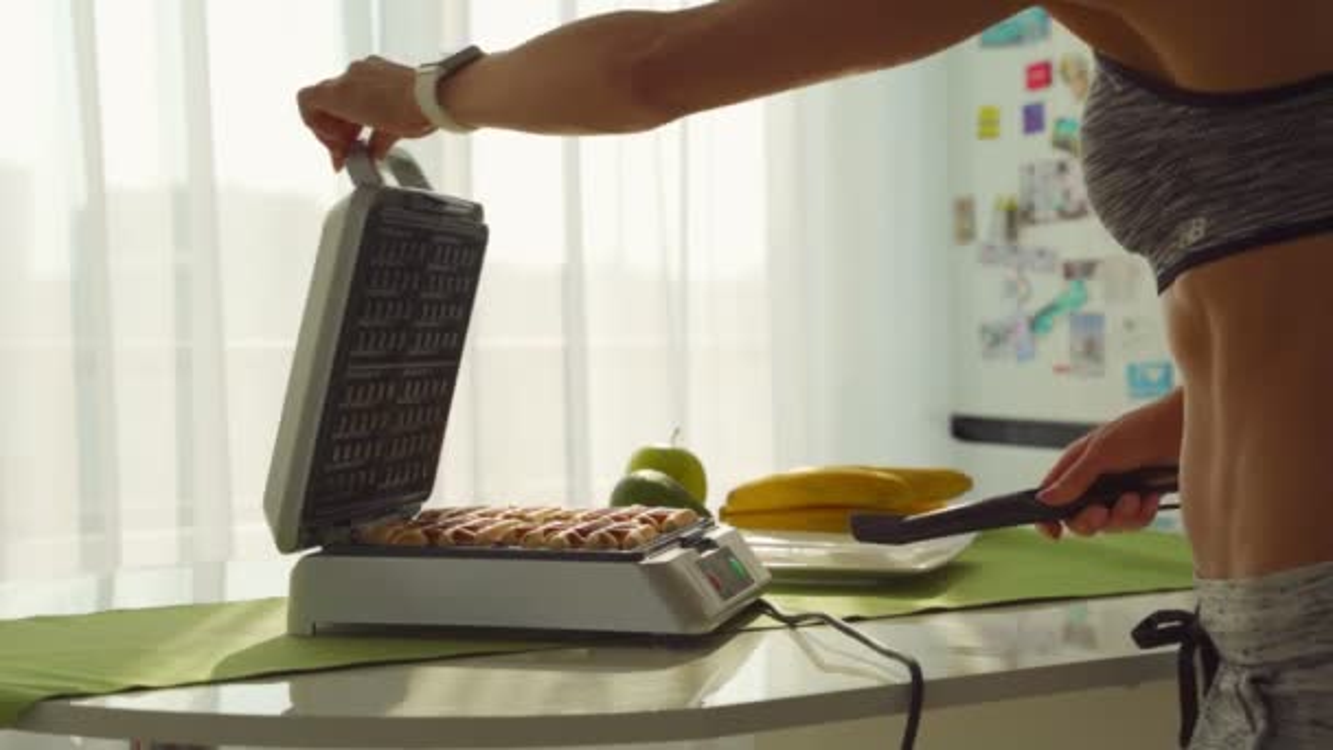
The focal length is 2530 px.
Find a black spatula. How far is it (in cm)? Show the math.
Position in the image: (1009, 507)
Opposite edges: (851, 533), (1176, 481)
Span in pixels = √((1176 − 851)² + (533 − 481)²) = 329 px
True span ≈ 25.4 cm
Distance from the camera = focal length × true span ÷ span in pixels = 2530 × 25.4 ÷ 329 = 195.3 cm
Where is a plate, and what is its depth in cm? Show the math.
Position in the image: (847, 555)
Opposite edges: (755, 553), (956, 555)
Span in pixels = √((956 − 755)² + (555 − 553)²) = 201 px
True span ≈ 17.5 cm
Distance from the camera = focal length × true span ÷ span in pixels = 2530 × 17.5 ÷ 201 = 220.3 cm
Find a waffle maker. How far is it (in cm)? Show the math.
Position in the image: (400, 444)
Opposite edges: (312, 277), (571, 628)
Span in pixels = √((571 − 312)² + (628 − 277)²) = 436 px
True span ≈ 33.9 cm
Distance from the camera = focal length × true span ÷ span in pixels = 2530 × 33.9 ÷ 436 = 196.7 cm
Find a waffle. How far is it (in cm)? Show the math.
Position in the image: (531, 525)
Opposite edges: (360, 529), (698, 520)
Span in pixels = √((698 − 360)² + (529 − 520)²) = 338 px
True span ≈ 26.8 cm
Distance from the camera = focal length × true span ÷ span in pixels = 2530 × 26.8 ÷ 338 = 200.6 cm
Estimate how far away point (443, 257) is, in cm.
209.9
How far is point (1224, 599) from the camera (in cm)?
172.5
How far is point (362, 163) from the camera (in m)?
2.003
